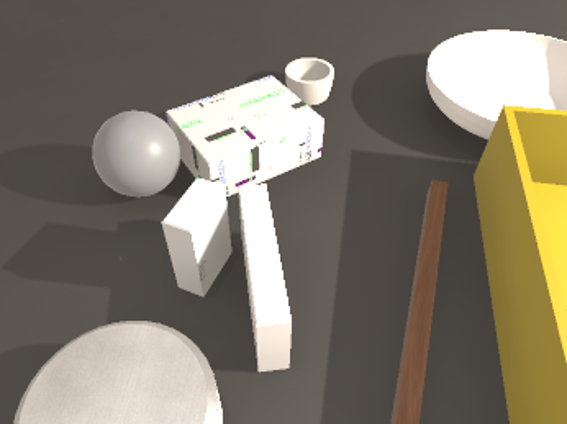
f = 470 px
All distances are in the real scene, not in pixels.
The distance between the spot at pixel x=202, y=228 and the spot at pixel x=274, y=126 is 0.113 m.
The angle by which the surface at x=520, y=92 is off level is 1 degree.
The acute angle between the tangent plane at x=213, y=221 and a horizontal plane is 90 degrees.
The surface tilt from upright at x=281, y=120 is 90 degrees.
